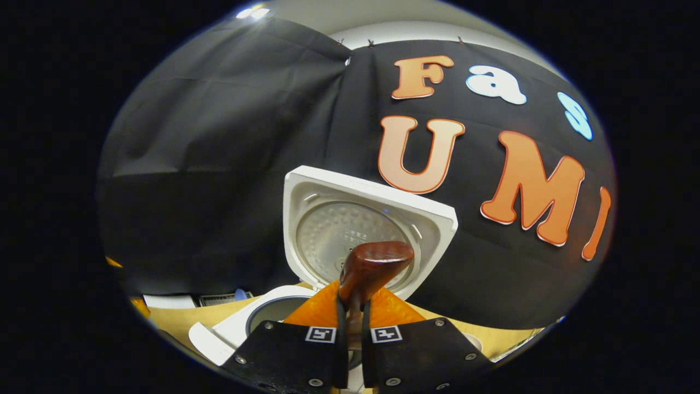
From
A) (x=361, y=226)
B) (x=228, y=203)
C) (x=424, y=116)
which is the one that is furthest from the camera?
(x=228, y=203)

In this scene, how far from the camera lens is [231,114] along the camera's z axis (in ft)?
1.682

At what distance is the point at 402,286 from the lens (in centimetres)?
20.8

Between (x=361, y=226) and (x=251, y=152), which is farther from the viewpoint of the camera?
(x=251, y=152)

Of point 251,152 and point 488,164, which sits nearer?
point 488,164

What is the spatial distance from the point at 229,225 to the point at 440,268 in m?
0.923

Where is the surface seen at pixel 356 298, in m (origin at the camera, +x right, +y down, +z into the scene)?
(0.004, 0.070, 0.091)

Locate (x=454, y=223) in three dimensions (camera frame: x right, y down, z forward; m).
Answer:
(0.107, 0.030, 0.154)

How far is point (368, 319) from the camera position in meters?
0.076

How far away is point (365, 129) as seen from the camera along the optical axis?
687 mm

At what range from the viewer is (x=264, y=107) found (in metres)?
0.573

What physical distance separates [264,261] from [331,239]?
765 mm

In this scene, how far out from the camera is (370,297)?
94 mm

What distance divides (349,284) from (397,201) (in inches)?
4.25

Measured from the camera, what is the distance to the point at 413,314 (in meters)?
0.078

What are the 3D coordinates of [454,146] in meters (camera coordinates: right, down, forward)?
(0.316, -0.175, 0.443)

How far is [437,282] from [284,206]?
1.723ft

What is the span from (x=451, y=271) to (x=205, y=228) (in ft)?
3.354

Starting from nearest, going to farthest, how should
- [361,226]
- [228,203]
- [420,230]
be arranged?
[420,230] → [361,226] → [228,203]

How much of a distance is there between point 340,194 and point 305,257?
0.138 m

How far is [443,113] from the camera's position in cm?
45.5

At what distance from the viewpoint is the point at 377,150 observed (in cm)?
65.0

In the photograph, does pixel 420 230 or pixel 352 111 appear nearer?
pixel 420 230
